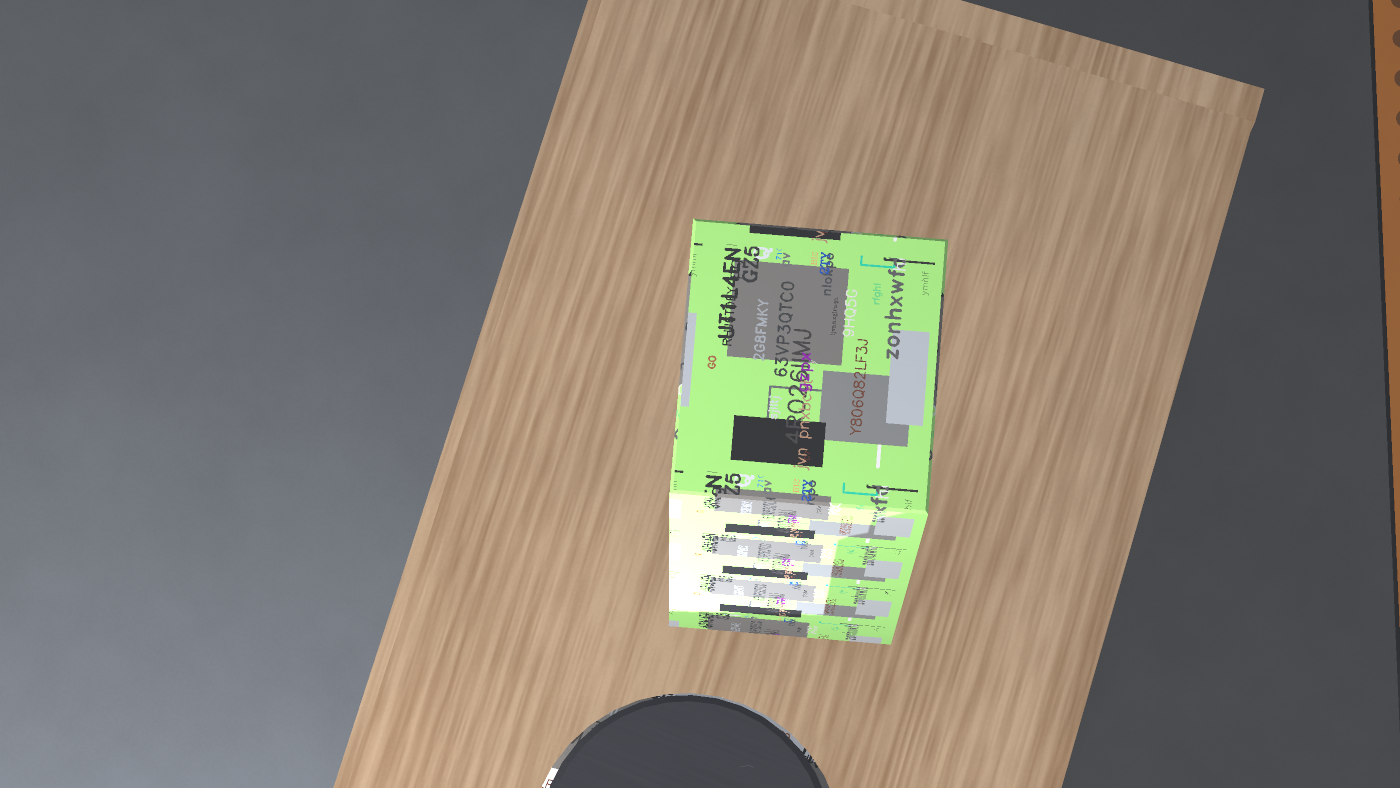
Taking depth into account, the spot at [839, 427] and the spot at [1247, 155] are 0.6 m apart.
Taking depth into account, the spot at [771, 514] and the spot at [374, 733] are 0.2 m apart.
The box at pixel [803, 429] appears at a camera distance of 1.2 m.
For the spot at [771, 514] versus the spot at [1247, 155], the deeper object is the spot at [1247, 155].
